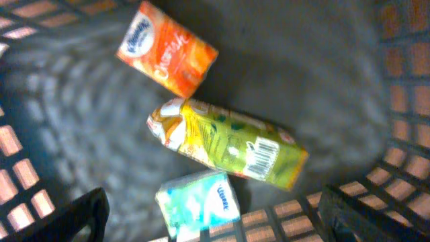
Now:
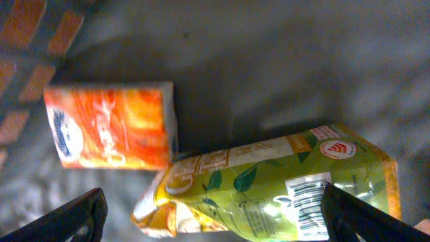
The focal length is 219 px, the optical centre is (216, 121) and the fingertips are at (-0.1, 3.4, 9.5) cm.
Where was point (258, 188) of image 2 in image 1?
[242, 133]
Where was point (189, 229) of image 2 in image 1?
[172, 143]
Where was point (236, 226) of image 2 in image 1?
[216, 148]
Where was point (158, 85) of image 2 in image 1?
[213, 48]
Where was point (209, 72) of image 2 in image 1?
[242, 60]
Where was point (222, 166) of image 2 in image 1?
[226, 114]
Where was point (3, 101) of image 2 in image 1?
out of view
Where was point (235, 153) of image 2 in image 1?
[234, 113]
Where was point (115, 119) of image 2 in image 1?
[181, 51]
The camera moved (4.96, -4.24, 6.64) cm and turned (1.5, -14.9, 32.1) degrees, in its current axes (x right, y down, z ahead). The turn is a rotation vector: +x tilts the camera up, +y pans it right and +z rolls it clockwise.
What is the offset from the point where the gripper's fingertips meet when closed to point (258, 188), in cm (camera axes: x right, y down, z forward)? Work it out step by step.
Match in image 1: (242, 133)
Lens distortion: small
With the camera's turn undone = (242, 133) rotated by (-1.5, 14.9, -32.1) degrees = (304, 106)
Parallax in y = 106 - 188 = -82 px
Pixels from centre = 106 - 121 = -15 px
Depth = (focal length * move down - pixels from centre * move ahead) / parallax = (219 * (-4.24) - (-15) * 6.64) / (-82) = (-928.56 - (-99.6)) / (-82) = -828.96 / (-82) = 10.1 cm
Right of the camera = (x - centre x) * depth / focal length = (258 - 216) * 10.1 / 219 = 1.9 cm
Down from the camera = (y - centre y) * depth / focal length = (188 - 121) * 10.1 / 219 = 3.1 cm
From the fingertips = (right, down, depth) - fingertips = (1.9, 3.1, 10.1) - (-0.1, 3.4, 9.5) = (2.0, -0.3, 0.6) cm
Between the fingers? maybe
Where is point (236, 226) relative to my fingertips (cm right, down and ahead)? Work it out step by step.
Match in image 1: (216, 148)
Lens distortion: small
With the camera's turn undone = (216, 148) rotated by (-1.5, 14.9, -32.1) degrees = (288, 134)
Parallax in y = 134 - 226 = -92 px
Pixels from centre = 134 - 121 = 13 px
Depth = (focal length * move down - pixels from centre * move ahead) / parallax = (219 * (-4.24) - 13 * 6.64) / (-92) = (-928.56 - 86.32) / (-92) = -1014.88 / (-92) = 11.0 cm
Right of the camera = (x - centre x) * depth / focal length = (236 - 216) * 11.0 / 219 = 1.0 cm
Down from the camera = (y - centre y) * depth / focal length = (226 - 121) * 11.0 / 219 = 5.3 cm
From the fingertips = (right, down, depth) - fingertips = (1.0, 5.3, 11.0) - (-0.1, 3.4, 9.5) = (1.1, 1.9, 1.5) cm
Between the fingers? no
